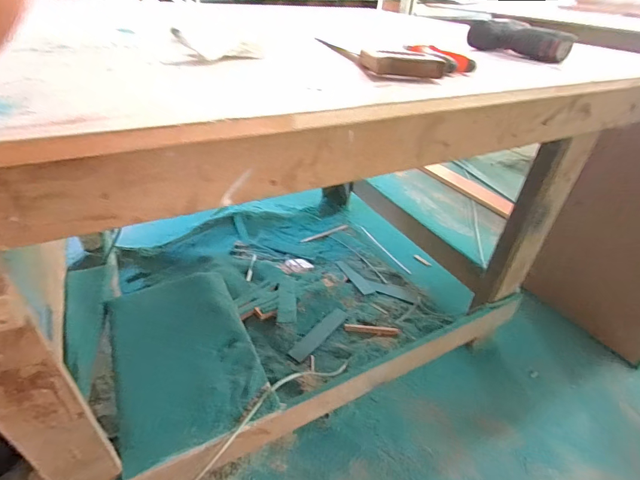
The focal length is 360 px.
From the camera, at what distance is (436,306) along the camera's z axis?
1.249m

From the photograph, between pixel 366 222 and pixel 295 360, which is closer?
pixel 295 360

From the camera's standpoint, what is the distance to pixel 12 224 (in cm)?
31.8

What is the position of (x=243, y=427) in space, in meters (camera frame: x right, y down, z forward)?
(-0.148, 0.360, 0.687)

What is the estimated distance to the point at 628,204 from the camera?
1.069 meters

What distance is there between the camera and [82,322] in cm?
85.1

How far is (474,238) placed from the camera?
5.343 feet

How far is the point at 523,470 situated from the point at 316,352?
0.578m

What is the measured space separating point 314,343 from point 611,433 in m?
0.815

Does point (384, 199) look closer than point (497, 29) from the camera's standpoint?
No

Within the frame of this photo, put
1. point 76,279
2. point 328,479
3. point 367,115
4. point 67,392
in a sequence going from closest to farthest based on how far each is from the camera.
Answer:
point 367,115, point 67,392, point 328,479, point 76,279

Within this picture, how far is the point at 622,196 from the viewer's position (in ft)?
3.545

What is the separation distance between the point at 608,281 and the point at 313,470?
1102mm

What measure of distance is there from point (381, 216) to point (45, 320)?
1.304 m

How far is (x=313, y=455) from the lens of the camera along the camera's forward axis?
832 mm

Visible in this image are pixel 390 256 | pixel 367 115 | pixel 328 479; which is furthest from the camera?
pixel 390 256

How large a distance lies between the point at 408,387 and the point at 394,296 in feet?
1.113

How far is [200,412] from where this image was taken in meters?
0.700

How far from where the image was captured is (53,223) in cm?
33.6

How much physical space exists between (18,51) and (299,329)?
90.5 centimetres

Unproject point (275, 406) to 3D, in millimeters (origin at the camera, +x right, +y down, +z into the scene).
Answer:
(-90, 338, 727)

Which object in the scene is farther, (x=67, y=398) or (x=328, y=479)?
(x=328, y=479)

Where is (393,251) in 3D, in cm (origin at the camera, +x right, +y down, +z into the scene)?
(31.5, 5.0, 152.9)
